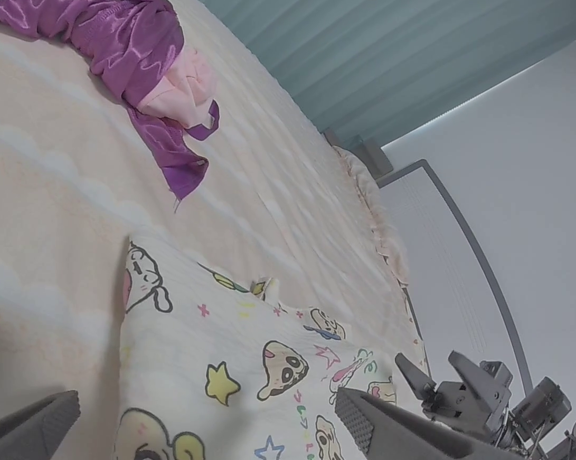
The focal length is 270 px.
Query: Okay, pixel (x=96, y=151) versus pixel (x=13, y=267): which one's closer to the camera?
A: pixel (x=96, y=151)
B: pixel (x=13, y=267)
Result: B
Query: Estimate depth: pixel (x=428, y=394).
A: 6.0 in
B: 22.2 in
C: 11.5 in
Result: C
Query: Depth of pixel (x=64, y=260) from the viewer?
A: 7.1 in
B: 4.0 in
Result: B
Query: Guess how far pixel (x=166, y=383) is from the lens.
A: 3.3 in
B: 1.6 in
Result: A
